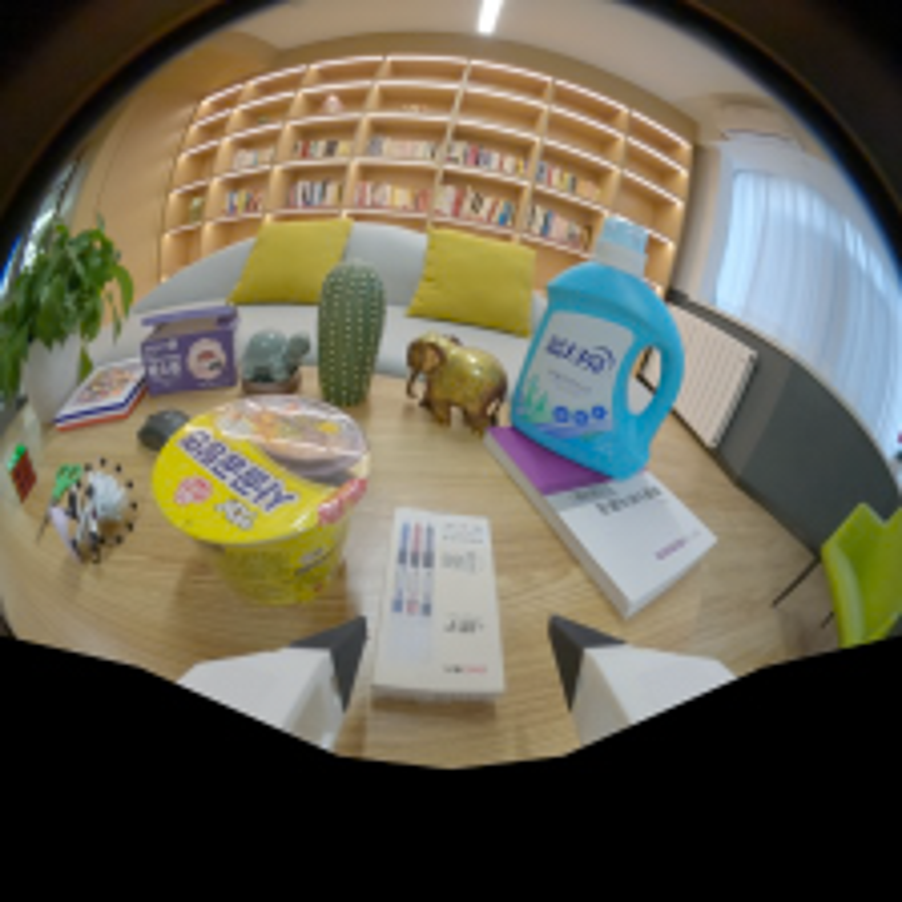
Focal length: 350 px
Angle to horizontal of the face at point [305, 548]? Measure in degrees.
77
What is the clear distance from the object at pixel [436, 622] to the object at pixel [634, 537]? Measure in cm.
8
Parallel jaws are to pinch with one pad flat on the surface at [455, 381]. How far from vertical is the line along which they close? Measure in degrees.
75
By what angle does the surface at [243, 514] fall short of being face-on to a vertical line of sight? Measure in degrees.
1
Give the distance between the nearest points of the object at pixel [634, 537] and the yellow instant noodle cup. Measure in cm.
18
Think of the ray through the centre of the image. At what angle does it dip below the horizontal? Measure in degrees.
34
